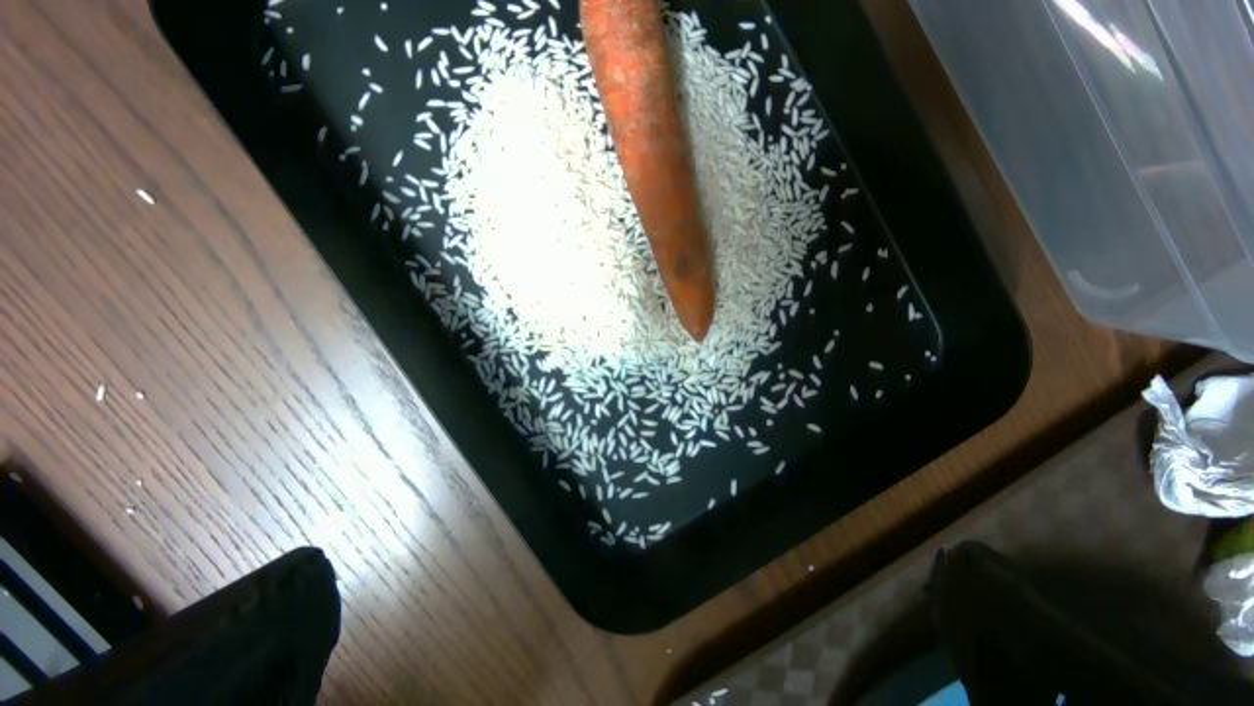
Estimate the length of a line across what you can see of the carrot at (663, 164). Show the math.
True size ≈ 2.4 cm
Opposite edges: (626, 173), (691, 159)
Size in the image = sqrt((691 - 626)^2 + (173 - 159)^2) = 66 px
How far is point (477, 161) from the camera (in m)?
0.23
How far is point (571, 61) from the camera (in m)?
0.23
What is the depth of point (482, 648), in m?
0.27
